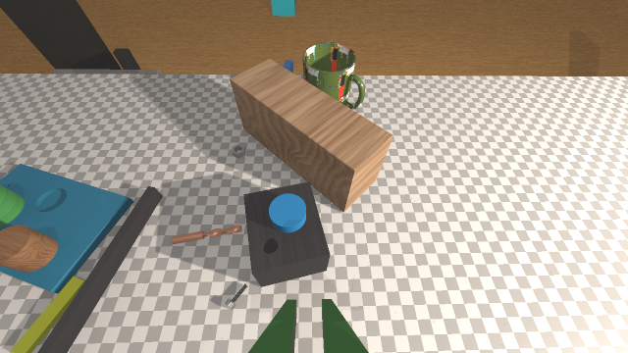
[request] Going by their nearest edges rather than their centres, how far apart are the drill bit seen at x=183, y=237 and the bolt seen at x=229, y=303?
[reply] 6.6 cm.
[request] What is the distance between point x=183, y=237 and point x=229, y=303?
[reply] 10.4 cm.
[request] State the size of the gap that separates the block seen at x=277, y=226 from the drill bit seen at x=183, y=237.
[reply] 1.6 cm.
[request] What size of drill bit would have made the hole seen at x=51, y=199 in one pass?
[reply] 3.7 cm.
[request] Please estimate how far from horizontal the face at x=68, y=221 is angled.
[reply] 0°.
